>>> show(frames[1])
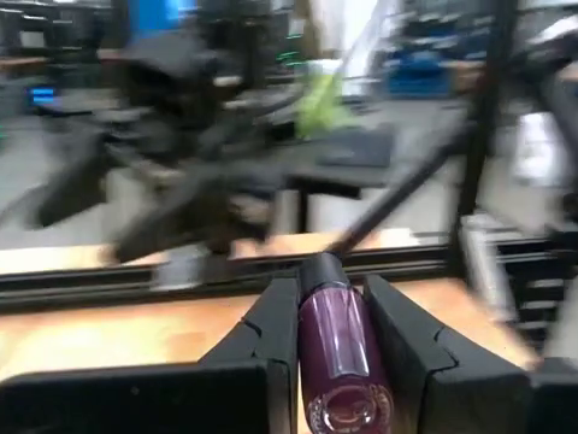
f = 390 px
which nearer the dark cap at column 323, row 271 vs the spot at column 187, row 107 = the dark cap at column 323, row 271
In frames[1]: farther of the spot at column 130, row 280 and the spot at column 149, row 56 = the spot at column 130, row 280
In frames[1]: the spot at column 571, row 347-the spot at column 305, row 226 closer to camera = the spot at column 305, row 226
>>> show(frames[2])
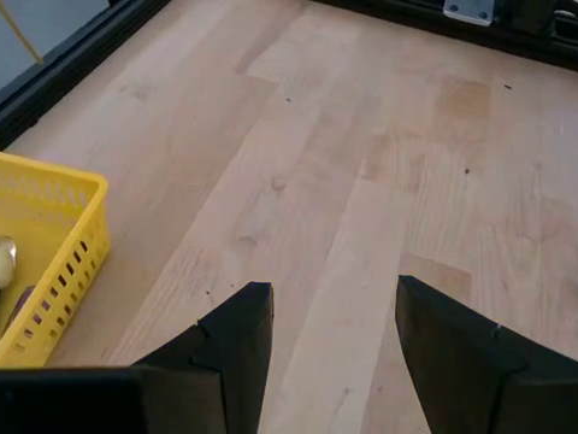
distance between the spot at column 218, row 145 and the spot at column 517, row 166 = 24 centimetres
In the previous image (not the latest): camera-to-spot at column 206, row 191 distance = 24 centimetres
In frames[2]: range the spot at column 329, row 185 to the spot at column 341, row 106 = 9 centimetres
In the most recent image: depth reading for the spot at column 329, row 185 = 29 centimetres
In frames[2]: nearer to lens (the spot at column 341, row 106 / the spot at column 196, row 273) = the spot at column 196, row 273
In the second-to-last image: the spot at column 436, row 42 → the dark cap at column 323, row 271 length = 552 centimetres
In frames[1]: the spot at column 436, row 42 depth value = 483 centimetres
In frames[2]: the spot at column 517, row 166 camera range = 31 centimetres
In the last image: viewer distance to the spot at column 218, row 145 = 31 centimetres
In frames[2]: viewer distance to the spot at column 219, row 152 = 30 centimetres
